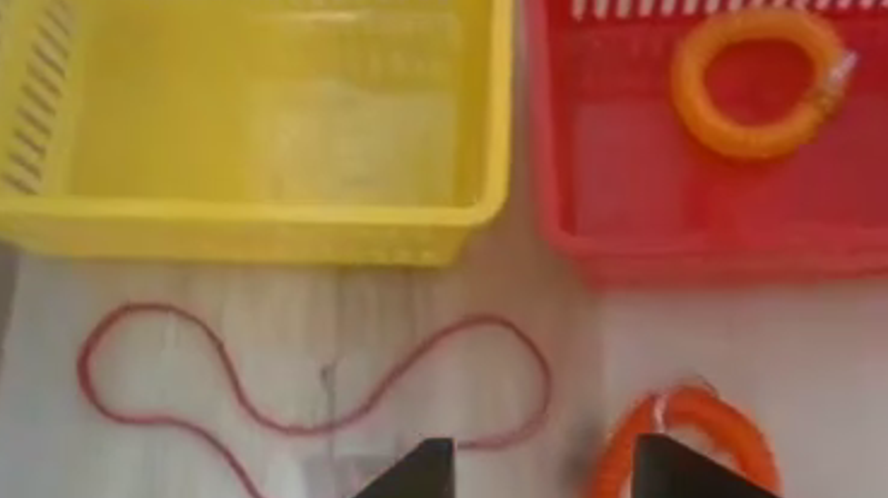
the yellow tray seen at [196, 85] forward offset from the jaw tips along the gripper's pointing direction - 0.165 m
Fingers up or down in cam image for the orange coil seen at [761, 25] - up
planar fingertip move to the yellow tray seen at [196, 85] - left by 0.102 m, up by 0.046 m
TCP lateral offset to the orange coil seen at [761, 25] - right by 0.076 m
the orange coil seen at [761, 25] range from camera - 0.239 m
